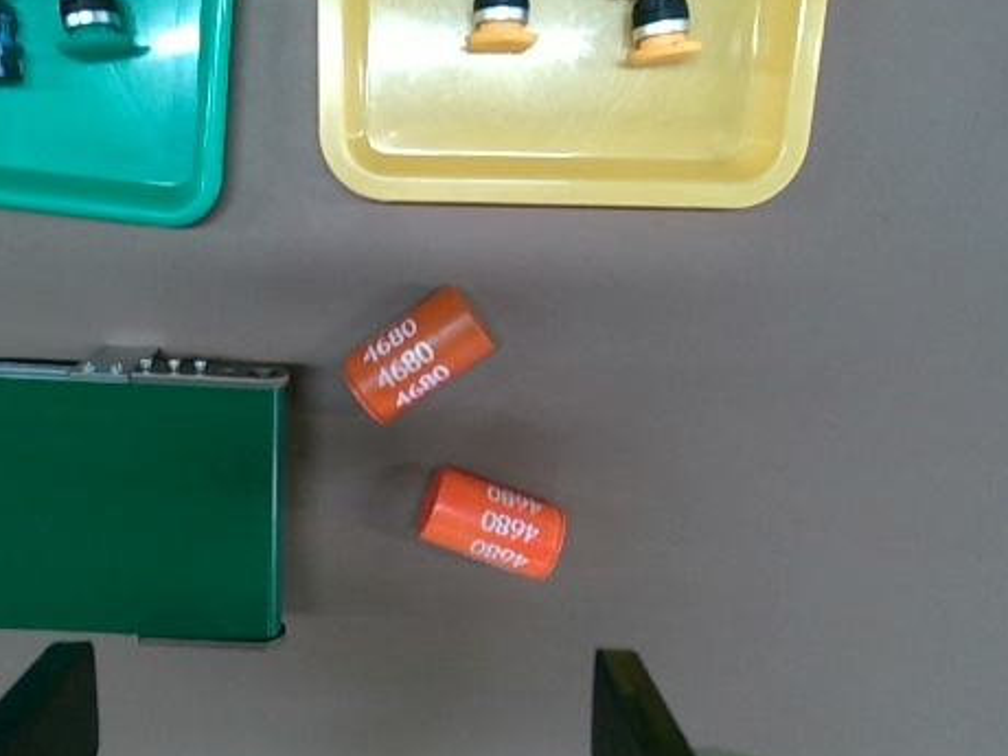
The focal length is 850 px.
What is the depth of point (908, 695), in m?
0.574
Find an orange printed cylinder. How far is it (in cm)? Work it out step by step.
Position in the image: (410, 358)
Edge pixels: (355, 396), (472, 316)
Span in pixels = √((472 − 355)² + (396 − 316)²) = 142 px
Physical span ≈ 8.2 cm
Distance from the camera = focal length × physical span ÷ span in pixels = 850 × 8.2 ÷ 142 = 49.1 cm
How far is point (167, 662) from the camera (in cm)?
56.6
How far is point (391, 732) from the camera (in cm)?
58.0
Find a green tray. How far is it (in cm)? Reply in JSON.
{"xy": [119, 139], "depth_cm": 48.2}
